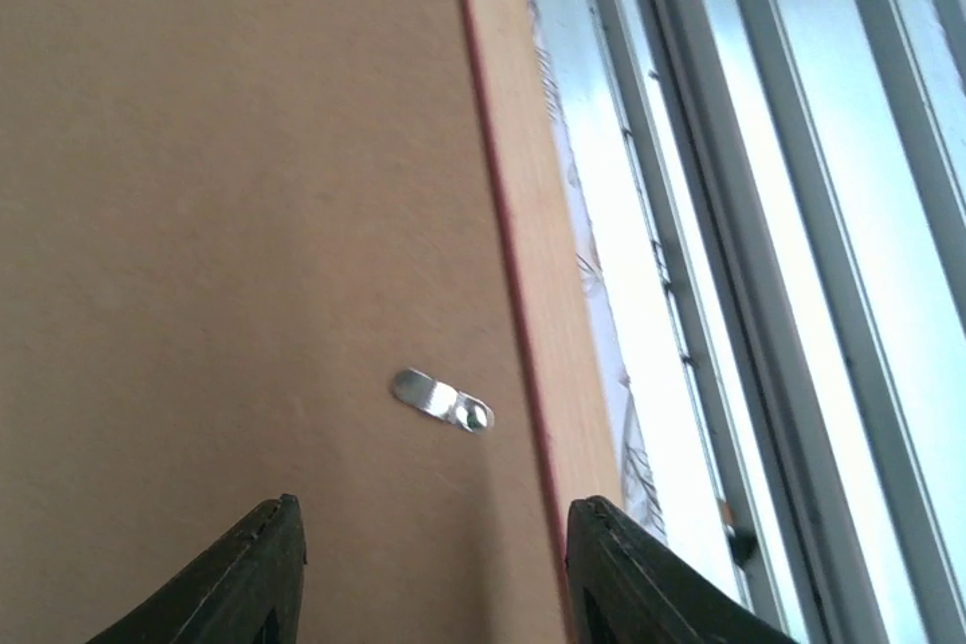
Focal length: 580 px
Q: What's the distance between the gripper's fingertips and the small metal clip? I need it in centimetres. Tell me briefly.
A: It's 4.6 cm.
